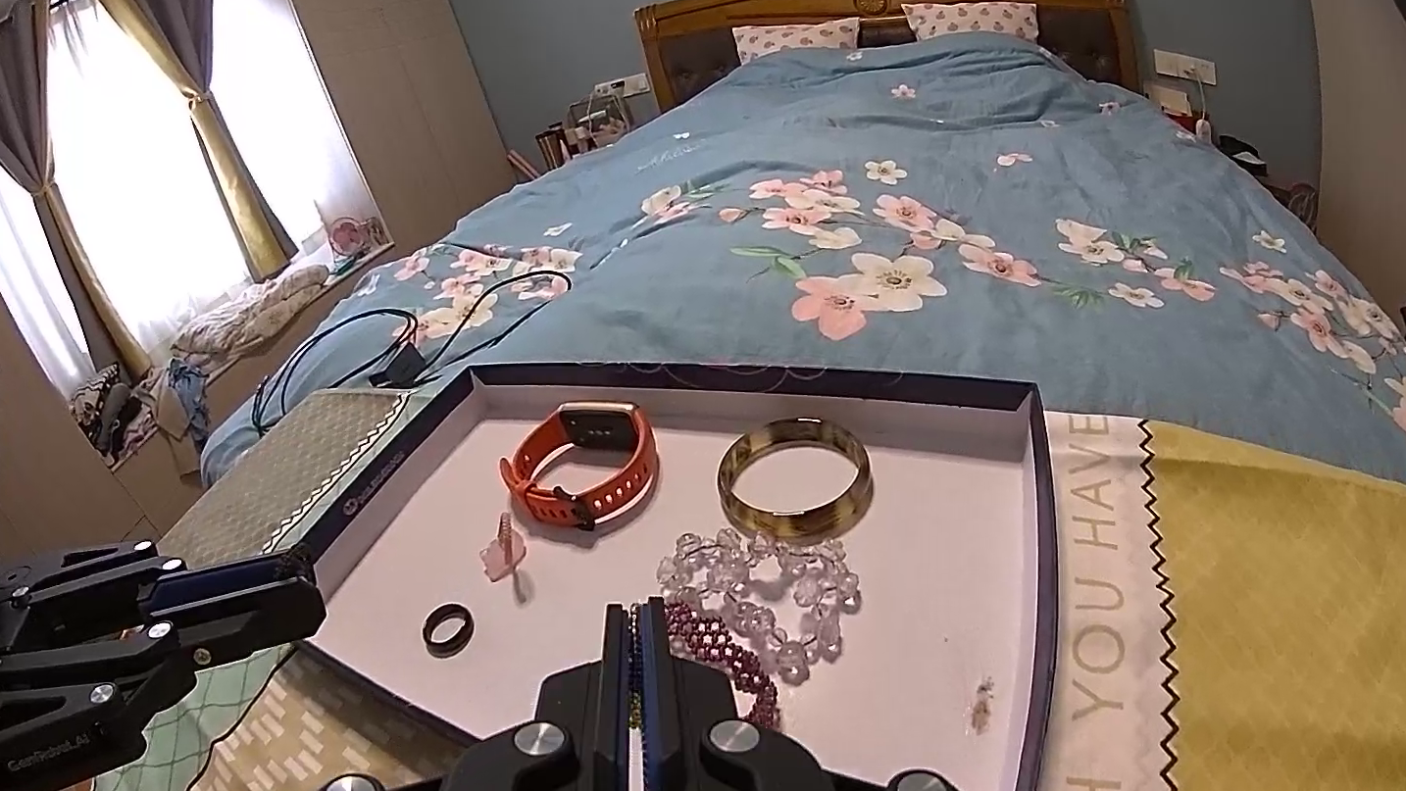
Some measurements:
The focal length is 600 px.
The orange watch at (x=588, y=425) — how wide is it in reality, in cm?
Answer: 6.6 cm.
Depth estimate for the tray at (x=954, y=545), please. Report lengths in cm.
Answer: 19.1 cm.
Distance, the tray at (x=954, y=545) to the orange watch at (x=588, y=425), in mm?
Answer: 170 mm.
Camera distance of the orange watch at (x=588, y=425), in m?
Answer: 0.284 m.
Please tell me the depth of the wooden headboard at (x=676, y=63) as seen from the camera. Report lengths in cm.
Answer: 189.2 cm.
